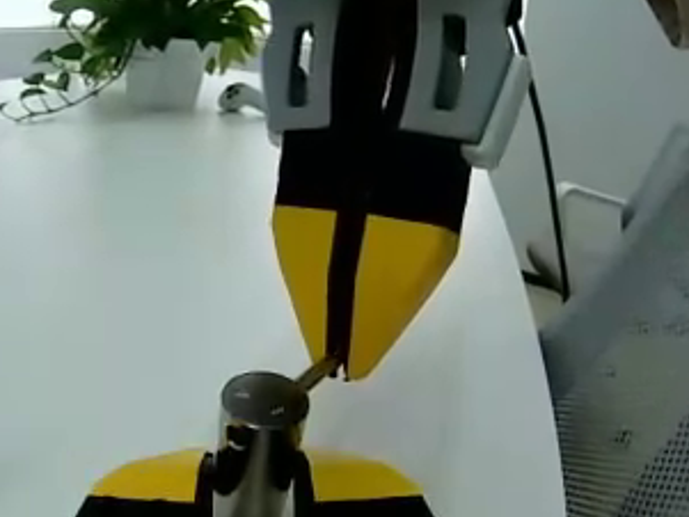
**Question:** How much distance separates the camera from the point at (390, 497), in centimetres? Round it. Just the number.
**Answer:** 9

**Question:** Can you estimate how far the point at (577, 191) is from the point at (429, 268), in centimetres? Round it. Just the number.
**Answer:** 154

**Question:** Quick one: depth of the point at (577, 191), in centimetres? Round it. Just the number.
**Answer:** 144

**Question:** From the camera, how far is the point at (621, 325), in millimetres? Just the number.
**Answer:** 236

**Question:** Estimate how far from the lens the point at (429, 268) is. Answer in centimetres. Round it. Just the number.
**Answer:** 12

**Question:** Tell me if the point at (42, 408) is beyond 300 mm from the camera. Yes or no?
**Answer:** No.

